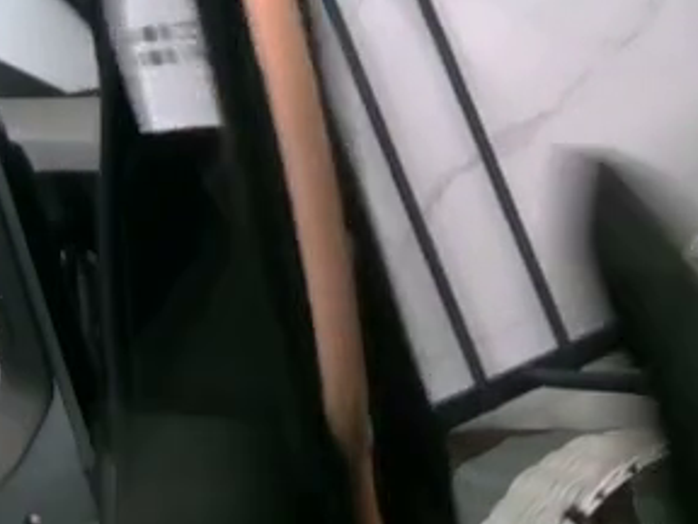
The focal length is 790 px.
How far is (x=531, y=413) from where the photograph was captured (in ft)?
3.452

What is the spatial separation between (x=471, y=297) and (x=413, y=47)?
380 mm

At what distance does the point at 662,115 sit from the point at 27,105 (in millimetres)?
943

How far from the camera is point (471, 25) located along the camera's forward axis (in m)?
1.176

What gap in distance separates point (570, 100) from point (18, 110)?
0.803 metres

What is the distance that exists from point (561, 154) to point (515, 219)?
13.0 centimetres

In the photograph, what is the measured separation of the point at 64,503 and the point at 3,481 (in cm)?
2.5

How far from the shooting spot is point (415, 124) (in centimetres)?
114.5

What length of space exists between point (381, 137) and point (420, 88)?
0.098 metres

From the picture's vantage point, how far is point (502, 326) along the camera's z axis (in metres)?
1.151

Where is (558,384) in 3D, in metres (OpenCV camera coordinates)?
(0.278, 0.160, 1.045)

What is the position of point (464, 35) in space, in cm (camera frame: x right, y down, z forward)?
(17.6, -34.9, 117.1)

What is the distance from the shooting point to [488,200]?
3.814ft

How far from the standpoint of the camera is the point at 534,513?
2.295ft

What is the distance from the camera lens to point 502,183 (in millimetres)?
1171

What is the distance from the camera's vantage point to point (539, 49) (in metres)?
1.197

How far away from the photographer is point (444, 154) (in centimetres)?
115.2

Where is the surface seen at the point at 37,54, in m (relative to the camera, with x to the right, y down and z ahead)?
(-0.380, -0.254, 0.952)

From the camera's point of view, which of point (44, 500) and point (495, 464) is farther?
point (495, 464)
